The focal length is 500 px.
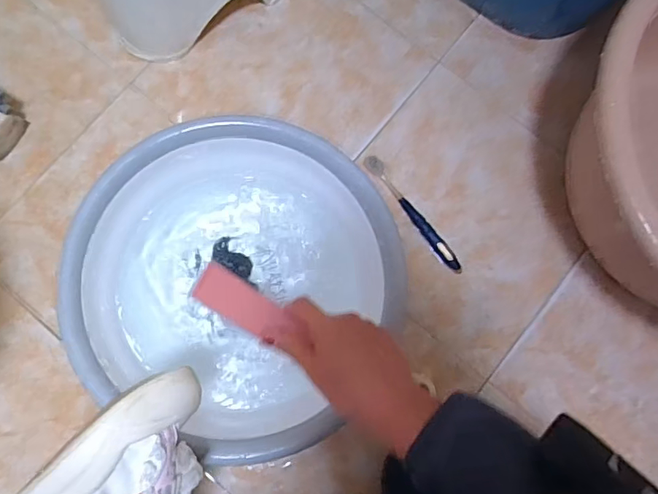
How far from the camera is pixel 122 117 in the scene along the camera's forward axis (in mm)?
636

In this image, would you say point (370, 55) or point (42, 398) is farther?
point (370, 55)

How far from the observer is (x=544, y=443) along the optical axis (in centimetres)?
32.1

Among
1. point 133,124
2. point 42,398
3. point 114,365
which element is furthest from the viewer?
point 133,124

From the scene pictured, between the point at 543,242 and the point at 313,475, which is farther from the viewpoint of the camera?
the point at 543,242

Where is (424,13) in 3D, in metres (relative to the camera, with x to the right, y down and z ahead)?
(0.126, -0.316, 0.700)

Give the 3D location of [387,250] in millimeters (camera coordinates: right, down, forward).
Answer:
(58, 4, 521)

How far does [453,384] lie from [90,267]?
0.446 m

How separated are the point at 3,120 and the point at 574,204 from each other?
707mm

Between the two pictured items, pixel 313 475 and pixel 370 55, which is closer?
pixel 313 475

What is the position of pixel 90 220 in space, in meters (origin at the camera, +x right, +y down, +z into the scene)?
(-0.245, -0.028, 0.487)

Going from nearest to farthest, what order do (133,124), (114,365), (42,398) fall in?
(114,365) → (42,398) → (133,124)

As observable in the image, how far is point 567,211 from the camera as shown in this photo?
26.16 inches

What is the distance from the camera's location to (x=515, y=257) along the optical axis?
0.657m

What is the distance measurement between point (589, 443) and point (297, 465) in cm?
36.9

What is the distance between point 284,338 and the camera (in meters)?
0.434

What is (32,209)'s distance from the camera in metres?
0.597

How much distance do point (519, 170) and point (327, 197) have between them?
26.6cm

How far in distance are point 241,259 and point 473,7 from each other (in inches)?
18.26

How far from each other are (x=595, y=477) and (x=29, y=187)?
0.648 meters

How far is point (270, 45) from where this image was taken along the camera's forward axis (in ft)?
2.205

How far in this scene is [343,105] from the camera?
67.2 centimetres

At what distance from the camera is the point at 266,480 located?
58.0 centimetres
